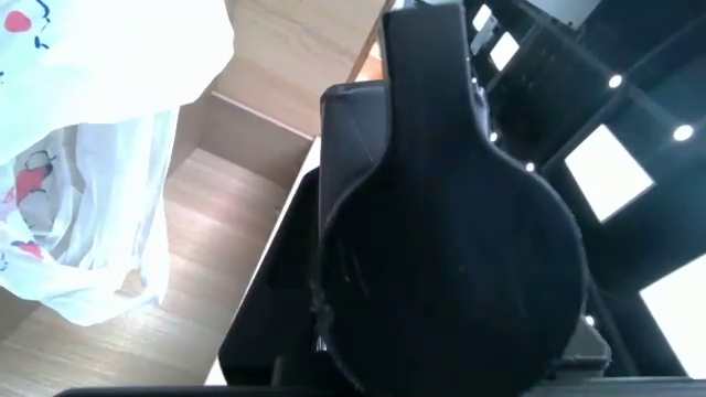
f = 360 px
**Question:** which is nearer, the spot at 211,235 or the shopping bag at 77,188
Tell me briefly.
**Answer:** Going with the shopping bag at 77,188.

